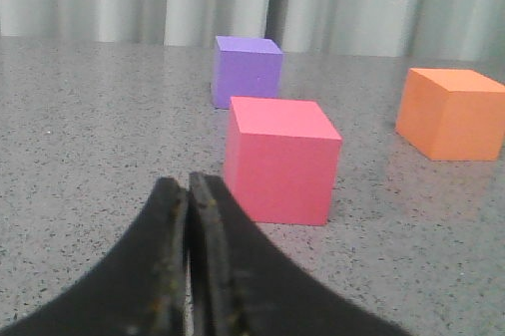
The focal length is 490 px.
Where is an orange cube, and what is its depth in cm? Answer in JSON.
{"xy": [452, 109], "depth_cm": 39.6}
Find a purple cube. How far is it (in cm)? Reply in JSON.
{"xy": [247, 62], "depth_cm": 47.1}
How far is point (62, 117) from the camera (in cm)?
43.8
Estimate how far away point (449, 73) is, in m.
0.435
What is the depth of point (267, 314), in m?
0.063
